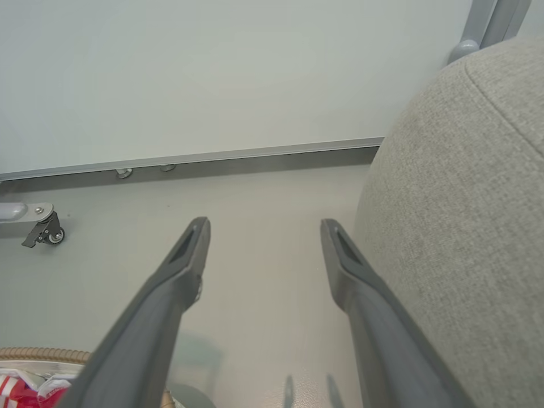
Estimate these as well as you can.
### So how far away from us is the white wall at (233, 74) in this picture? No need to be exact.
17 inches

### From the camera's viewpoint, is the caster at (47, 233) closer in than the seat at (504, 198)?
no

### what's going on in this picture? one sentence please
a gripper is pointed at a smooth pale floor, with a white panel ahead, a rounded grey upholstered piece on the right, and part of a basket holding red and white stuff at the lower left.

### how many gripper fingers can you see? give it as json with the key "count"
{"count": 2}

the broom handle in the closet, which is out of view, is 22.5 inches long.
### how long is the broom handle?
the broom handle is 22.5 inches long.

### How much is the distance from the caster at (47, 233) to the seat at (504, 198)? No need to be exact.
26 inches

